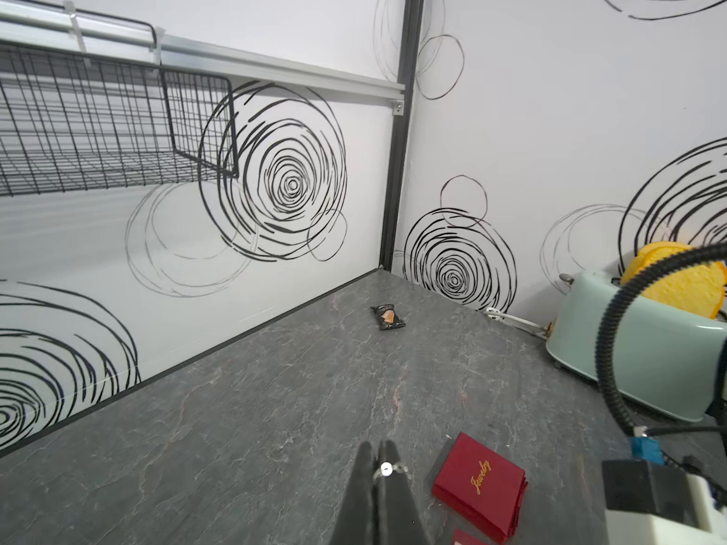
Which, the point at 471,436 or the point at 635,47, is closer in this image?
the point at 471,436

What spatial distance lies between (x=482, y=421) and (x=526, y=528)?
13.3 centimetres

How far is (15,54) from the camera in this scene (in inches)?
12.36

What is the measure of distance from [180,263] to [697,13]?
840 millimetres

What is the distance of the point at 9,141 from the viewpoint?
33.6 cm

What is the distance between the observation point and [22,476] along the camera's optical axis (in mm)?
360

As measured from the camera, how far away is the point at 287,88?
1.768 feet

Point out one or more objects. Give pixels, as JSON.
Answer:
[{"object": "necklace", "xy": [385, 468]}]

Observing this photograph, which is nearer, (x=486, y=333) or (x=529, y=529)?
(x=529, y=529)

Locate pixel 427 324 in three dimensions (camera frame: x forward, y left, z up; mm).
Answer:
(659, -137, -105)

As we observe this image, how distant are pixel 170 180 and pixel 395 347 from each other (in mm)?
443

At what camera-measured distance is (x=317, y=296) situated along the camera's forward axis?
2.465 ft

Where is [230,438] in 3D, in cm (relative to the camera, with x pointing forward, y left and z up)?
(41.2, 17.3, -20.3)

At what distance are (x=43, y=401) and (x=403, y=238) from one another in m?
0.75

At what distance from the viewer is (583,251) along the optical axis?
0.60m

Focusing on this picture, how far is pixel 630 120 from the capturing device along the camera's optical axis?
1.646 ft

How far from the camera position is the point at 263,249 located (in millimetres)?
615

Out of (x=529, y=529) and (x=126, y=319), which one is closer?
(x=529, y=529)
